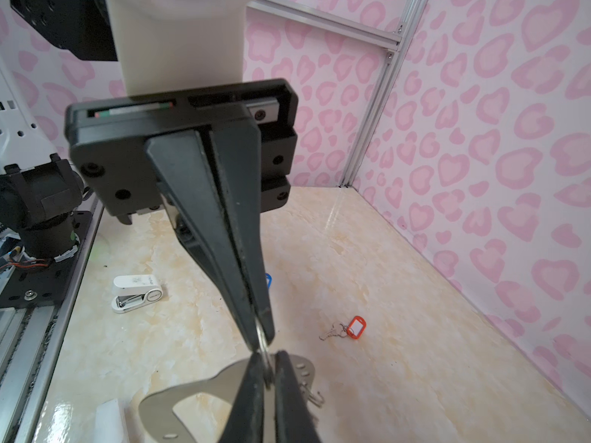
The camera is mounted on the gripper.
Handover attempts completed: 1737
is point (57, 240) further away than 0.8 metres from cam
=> No
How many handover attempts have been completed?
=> A total of 1737 handover attempts have been completed.
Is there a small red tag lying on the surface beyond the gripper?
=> Yes, a small red tag is lying on the surface.
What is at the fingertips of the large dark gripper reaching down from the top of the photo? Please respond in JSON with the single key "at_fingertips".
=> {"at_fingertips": "a thin, silvery item"}
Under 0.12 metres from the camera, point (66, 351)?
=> No
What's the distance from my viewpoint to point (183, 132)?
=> Approx. 0.095 metres
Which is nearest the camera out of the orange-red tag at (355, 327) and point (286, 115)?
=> Point (286, 115)
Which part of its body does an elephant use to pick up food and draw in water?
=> An elephant uses its trunk to pick up food and draw in water.
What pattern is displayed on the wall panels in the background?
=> Pink hearts
